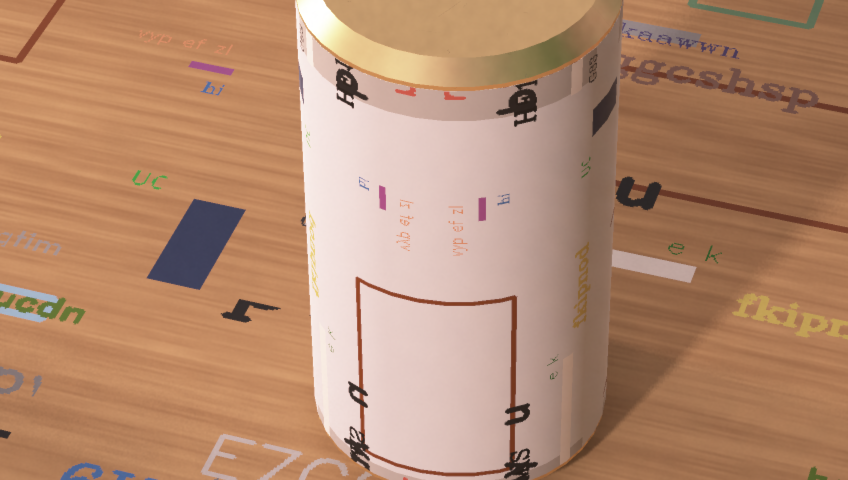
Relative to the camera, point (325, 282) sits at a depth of 61.5 cm.
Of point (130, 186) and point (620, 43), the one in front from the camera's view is point (620, 43).
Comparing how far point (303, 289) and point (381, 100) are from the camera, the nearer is point (381, 100).
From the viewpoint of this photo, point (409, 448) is 62.7 cm away.
